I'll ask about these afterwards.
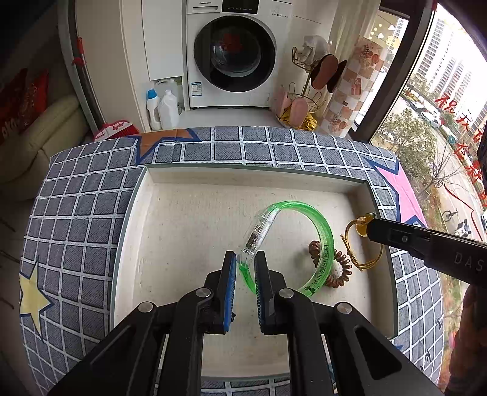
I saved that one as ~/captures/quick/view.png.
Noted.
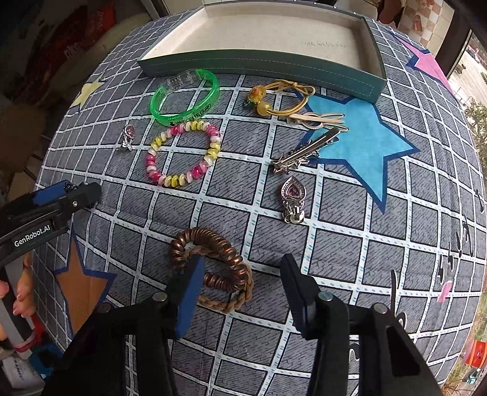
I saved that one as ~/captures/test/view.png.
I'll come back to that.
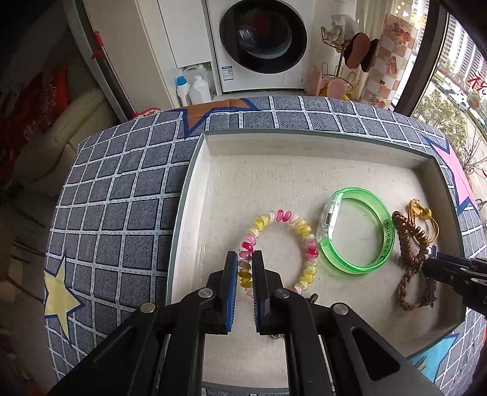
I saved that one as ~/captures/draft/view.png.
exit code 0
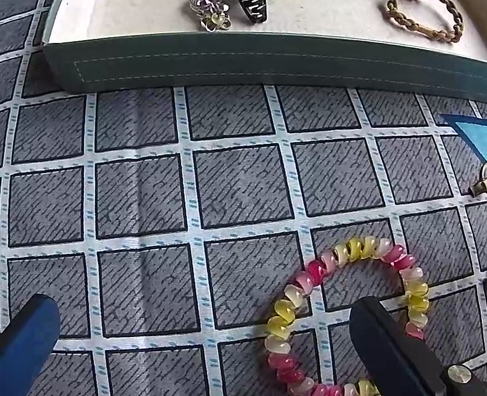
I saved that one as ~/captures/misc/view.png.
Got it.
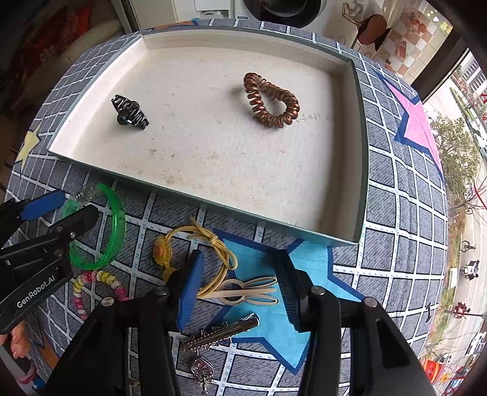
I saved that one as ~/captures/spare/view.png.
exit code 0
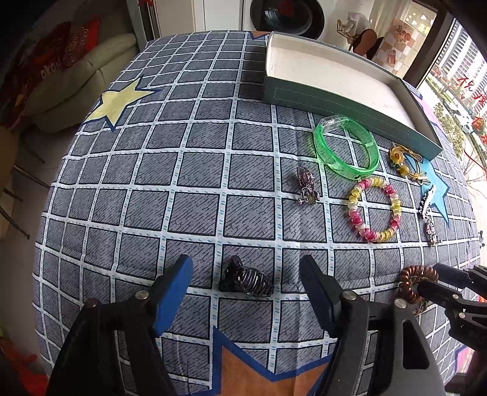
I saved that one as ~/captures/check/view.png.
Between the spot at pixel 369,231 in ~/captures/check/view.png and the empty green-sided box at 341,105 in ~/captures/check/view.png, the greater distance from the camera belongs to the empty green-sided box at 341,105 in ~/captures/check/view.png.
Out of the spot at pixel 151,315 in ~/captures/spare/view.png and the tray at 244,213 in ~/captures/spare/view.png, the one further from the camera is the tray at 244,213 in ~/captures/spare/view.png.
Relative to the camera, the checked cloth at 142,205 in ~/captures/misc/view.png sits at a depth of one hundred thirty-nine millimetres.
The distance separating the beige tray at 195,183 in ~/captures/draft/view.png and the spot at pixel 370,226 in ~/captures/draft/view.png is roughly one hundred sixty-six millimetres.
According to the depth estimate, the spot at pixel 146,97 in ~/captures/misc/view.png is one hundred fifty-eight millimetres from the camera.
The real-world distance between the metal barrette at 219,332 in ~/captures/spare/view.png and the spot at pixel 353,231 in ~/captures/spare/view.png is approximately one hundred eleven millimetres.
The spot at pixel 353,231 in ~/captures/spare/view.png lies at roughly one hundred one millimetres from the camera.
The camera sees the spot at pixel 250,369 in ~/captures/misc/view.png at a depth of one hundred twenty-one millimetres.
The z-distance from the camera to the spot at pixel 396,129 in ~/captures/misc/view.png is one hundred sixty-four millimetres.
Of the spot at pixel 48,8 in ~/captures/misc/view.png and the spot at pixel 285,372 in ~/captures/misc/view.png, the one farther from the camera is the spot at pixel 48,8 in ~/captures/misc/view.png.
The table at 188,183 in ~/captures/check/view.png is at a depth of one hundred fifty millimetres.
